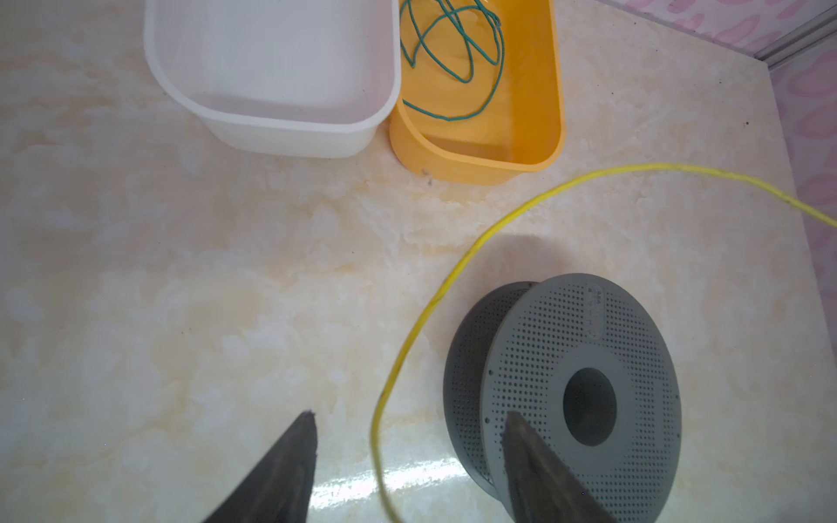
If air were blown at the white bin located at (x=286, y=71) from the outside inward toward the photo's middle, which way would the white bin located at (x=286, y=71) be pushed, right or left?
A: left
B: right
B

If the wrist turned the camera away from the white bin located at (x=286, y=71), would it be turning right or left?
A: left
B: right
B

